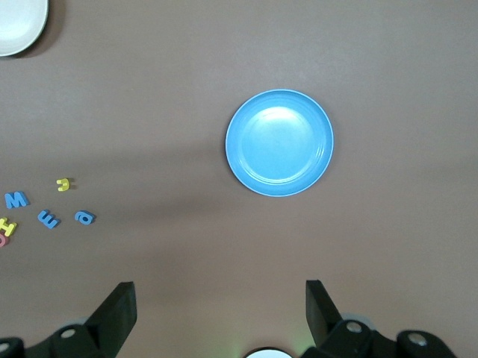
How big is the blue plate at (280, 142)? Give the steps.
Physical size ~ 19.9 cm
Edges: (225, 143), (334, 143)
Size in pixels = 334 - 225 = 109 px
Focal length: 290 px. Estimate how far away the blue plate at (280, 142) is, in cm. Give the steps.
Distance from the camera = focal length * physical size / size in pixels = 290 * 19.9 / 109 = 52.9 cm
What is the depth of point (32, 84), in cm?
52.1
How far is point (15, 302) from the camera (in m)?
0.636
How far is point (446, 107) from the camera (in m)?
0.533
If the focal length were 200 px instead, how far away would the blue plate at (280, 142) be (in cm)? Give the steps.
Distance from the camera = focal length * physical size / size in pixels = 200 * 19.9 / 109 = 36.5 cm
